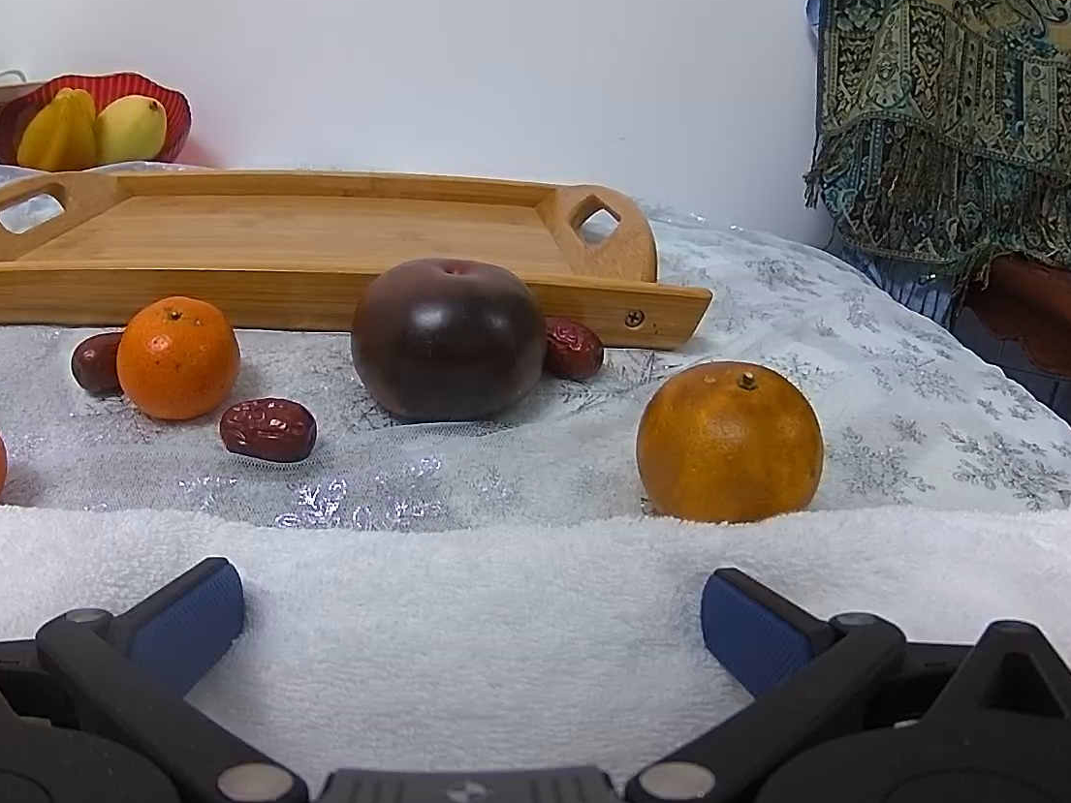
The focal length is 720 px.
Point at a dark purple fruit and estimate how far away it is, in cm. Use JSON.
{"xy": [447, 339], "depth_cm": 21.7}
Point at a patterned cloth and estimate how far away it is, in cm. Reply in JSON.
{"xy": [992, 27], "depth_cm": 57.0}
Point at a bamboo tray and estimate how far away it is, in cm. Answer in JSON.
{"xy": [285, 240], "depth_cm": 37.3}
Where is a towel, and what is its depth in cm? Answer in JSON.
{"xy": [479, 560], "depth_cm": 15.6}
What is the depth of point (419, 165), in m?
0.79
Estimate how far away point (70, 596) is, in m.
0.13
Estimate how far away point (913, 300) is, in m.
0.65
